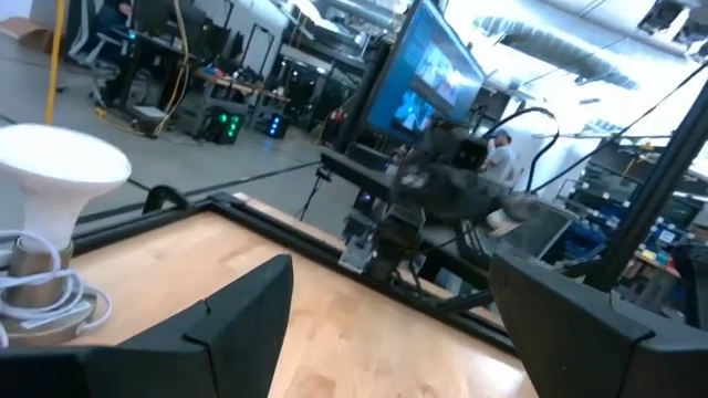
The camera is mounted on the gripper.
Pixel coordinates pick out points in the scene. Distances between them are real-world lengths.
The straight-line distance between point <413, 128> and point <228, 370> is 1.32 m.
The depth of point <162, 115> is 4.22 m.
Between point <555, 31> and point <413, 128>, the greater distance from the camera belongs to point <555, 31>.
